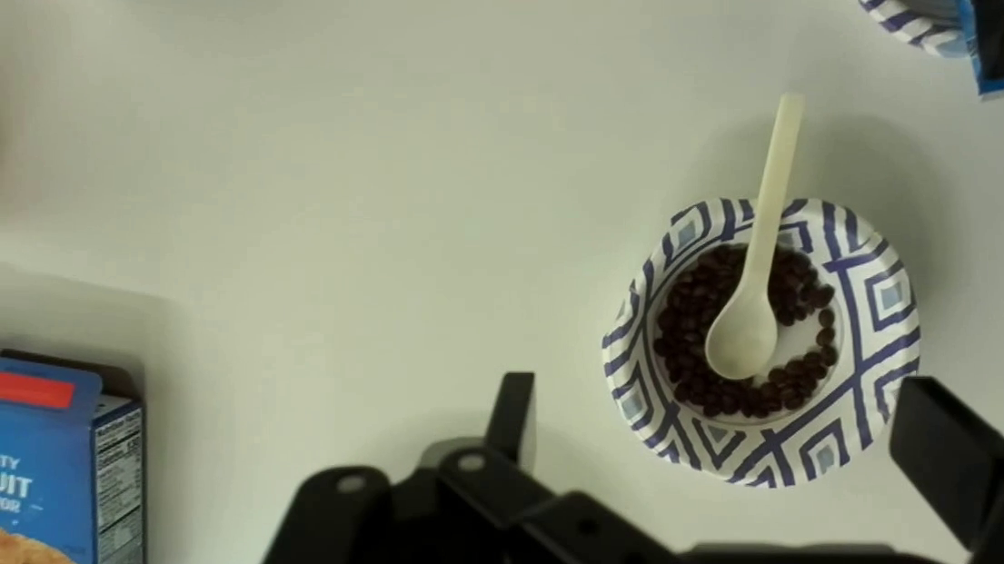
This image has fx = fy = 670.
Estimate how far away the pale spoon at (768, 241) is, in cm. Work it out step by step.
Actual size ≈ 13.7 cm
Endpoints: (731, 379), (804, 111)
Size in the image = √((804 - 731)² + (379 - 111)²) = 278 px
Depth = focal length · actual size / size in the image = 670 · 13.7 / 278 = 33.0 cm
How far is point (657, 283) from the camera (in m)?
0.328
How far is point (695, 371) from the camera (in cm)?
34.9
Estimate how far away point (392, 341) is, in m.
0.366
